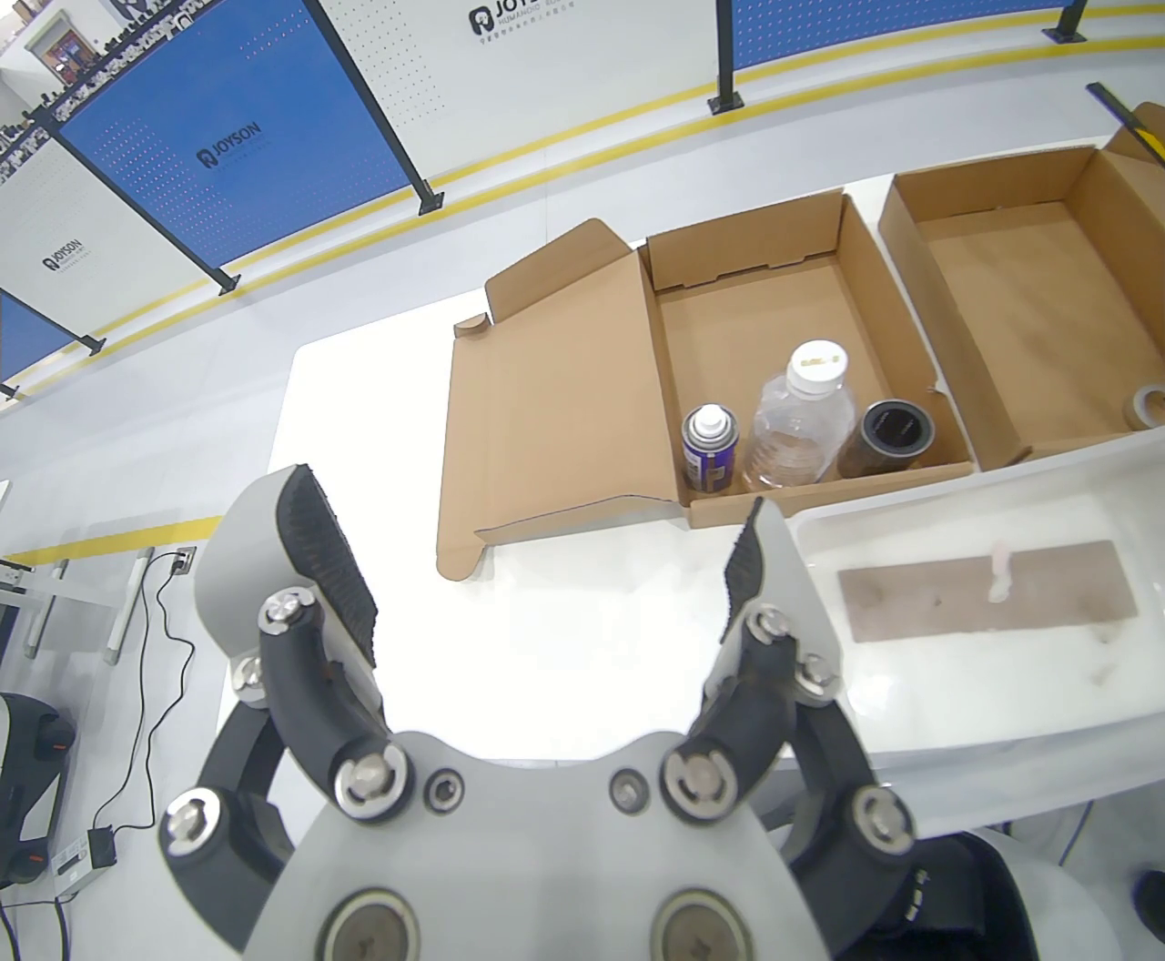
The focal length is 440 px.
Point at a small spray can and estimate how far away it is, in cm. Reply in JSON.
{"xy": [710, 447], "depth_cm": 34.6}
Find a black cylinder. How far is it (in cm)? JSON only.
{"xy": [895, 435], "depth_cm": 33.6}
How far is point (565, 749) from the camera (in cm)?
38.1
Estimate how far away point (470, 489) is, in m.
0.497
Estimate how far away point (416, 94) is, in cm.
185.8
